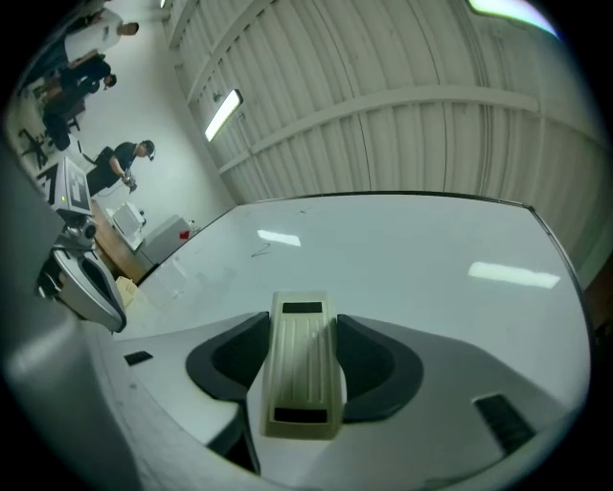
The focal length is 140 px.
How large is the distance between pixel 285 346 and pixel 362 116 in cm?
166.5

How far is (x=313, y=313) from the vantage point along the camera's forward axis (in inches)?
3.94

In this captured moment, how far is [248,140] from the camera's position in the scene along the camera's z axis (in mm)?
1877

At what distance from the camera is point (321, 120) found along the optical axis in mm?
1129

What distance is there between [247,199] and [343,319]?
11.132ft

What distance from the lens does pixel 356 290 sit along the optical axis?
0.538ft

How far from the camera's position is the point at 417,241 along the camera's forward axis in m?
0.19

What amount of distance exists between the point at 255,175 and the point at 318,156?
1316 mm

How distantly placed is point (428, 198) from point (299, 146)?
1809 mm

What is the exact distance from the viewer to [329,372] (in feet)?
0.25

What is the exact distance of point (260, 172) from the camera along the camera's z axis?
7.452 feet

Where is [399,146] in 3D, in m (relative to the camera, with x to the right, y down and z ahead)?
(0.859, -0.894, 1.046)

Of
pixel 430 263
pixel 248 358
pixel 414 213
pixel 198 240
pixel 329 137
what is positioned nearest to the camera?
pixel 248 358

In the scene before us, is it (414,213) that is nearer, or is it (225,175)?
(414,213)

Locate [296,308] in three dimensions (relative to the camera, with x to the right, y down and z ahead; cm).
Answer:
(-0.7, 4.8, 10.3)

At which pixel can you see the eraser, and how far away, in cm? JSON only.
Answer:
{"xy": [305, 363], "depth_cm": 8.0}

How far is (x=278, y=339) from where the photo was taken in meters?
0.09

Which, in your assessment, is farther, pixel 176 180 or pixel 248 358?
pixel 176 180
